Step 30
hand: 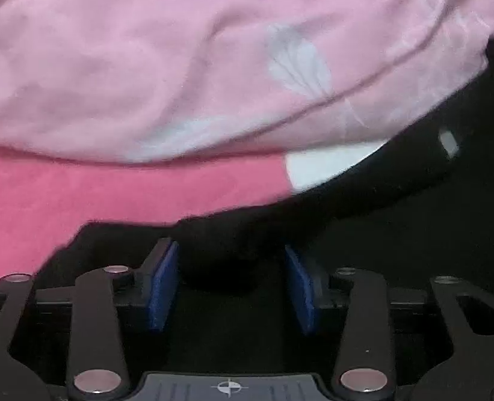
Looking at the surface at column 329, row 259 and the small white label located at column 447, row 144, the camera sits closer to the surface at column 329, row 259.
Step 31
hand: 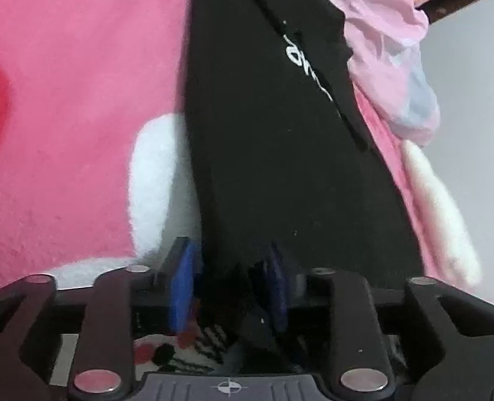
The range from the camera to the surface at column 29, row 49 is 14 cm.
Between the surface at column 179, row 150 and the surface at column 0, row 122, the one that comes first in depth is the surface at column 0, row 122.
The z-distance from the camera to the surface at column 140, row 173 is 17 cm.
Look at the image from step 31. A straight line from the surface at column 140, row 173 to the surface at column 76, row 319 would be 9 cm long.
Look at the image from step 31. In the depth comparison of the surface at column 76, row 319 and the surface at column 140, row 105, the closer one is the surface at column 76, row 319.
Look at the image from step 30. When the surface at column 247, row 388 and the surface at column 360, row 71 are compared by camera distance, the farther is the surface at column 360, row 71.
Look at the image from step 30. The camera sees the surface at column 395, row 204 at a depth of 19 cm.
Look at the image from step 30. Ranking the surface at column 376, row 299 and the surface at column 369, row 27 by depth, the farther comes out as the surface at column 369, row 27.
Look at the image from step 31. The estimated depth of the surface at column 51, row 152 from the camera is 14 cm.
